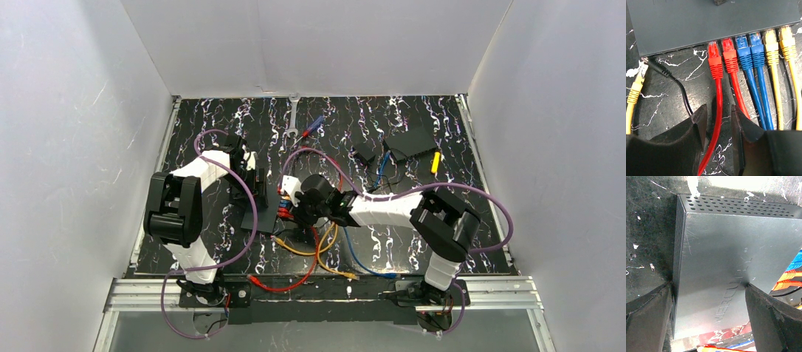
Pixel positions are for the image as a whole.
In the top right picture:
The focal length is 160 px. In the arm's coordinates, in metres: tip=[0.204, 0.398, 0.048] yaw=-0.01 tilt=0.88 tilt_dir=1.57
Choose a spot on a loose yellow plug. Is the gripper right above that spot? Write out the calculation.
Loose yellow plug: pixel (637, 86)
Going straight down, the gripper lands at: (719, 106)
Gap right in the image ~ -0.084 m
Gap up in the image ~ 0.021 m
Image right, in the arm's axes = (cos(yaw), sin(yaw)) = (cos(-0.01), sin(-0.01)) = (1.000, -0.010)
Image up, in the arm's axes = (-sin(yaw), cos(yaw)) = (0.010, 1.000)
Move = gap right * image right + gap up * image up = -0.084 * (1.000, -0.010) + 0.021 * (0.010, 1.000) = (-0.084, 0.022) m
Target = tip + move = (0.204, 0.398) + (-0.084, 0.022) = (0.120, 0.420) m
Length of the move = sqrt((-0.084)**2 + 0.022**2) = 0.087 m
Lined up (within 0.02 m)? 0.087 >= 0.02, so no
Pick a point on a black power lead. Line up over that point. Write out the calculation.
Black power lead: pixel (668, 73)
Going straight down, the gripper lands at: (719, 106)
Gap right in the image ~ -0.055 m
Gap up in the image ~ 0.035 m
Image right, in the arm's axes = (cos(yaw), sin(yaw)) = (cos(-0.01), sin(-0.01)) = (1.000, -0.010)
Image up, in the arm's axes = (-sin(yaw), cos(yaw)) = (0.010, 1.000)
Move = gap right * image right + gap up * image up = -0.055 * (1.000, -0.010) + 0.035 * (0.010, 1.000) = (-0.055, 0.036) m
Target = tip + move = (0.204, 0.398) + (-0.055, 0.036) = (0.149, 0.434) m
Length of the move = sqrt((-0.055)**2 + 0.036**2) = 0.066 m
Lined up already (within 0.02 m)? 0.066 >= 0.02, so no
